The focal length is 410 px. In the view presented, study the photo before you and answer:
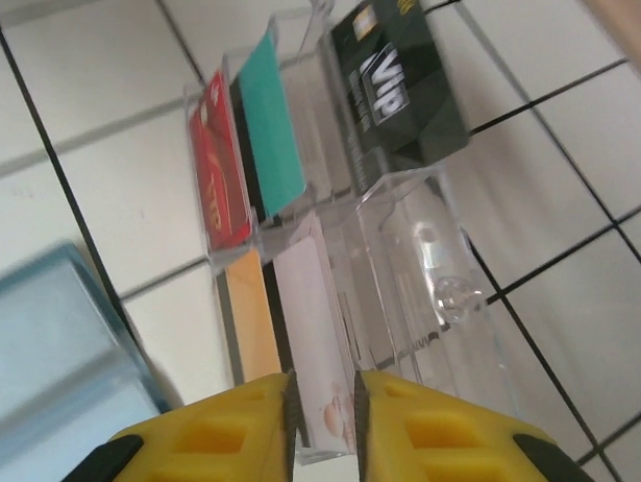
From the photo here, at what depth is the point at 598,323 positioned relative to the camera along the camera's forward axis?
252 mm

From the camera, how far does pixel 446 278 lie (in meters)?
0.157

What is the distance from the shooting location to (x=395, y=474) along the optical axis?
0.056 meters

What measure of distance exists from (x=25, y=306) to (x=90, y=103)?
0.126 metres

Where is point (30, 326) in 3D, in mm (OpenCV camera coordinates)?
(-145, 42, 202)

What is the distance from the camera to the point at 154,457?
59 millimetres

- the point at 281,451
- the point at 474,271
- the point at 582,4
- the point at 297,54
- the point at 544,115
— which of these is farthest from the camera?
the point at 582,4

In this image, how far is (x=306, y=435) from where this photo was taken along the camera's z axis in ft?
0.567

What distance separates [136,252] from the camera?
230mm

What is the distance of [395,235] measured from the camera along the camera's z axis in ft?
0.563

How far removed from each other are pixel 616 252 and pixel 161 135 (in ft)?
0.984

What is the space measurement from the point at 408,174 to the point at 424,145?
0.013 meters

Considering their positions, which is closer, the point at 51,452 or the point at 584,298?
the point at 51,452

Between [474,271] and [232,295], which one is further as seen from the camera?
[474,271]

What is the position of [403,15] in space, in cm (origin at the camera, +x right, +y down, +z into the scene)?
(3.4, -9.2, 16.7)

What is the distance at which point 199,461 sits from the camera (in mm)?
58

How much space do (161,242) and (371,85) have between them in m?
0.143

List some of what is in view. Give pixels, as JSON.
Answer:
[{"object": "clear tray", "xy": [422, 248]}]
